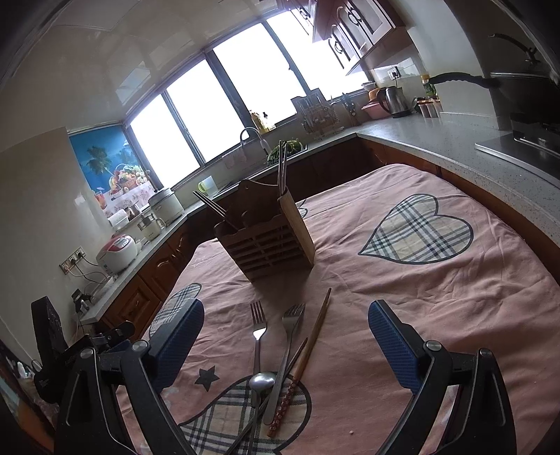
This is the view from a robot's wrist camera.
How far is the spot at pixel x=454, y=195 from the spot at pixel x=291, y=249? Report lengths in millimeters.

339

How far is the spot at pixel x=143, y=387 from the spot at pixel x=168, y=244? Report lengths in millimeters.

1521

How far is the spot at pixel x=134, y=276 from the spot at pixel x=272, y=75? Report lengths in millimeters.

2055

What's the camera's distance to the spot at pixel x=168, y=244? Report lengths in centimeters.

135.8

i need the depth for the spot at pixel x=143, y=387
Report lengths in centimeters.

4.5

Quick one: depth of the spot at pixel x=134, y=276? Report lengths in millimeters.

1006

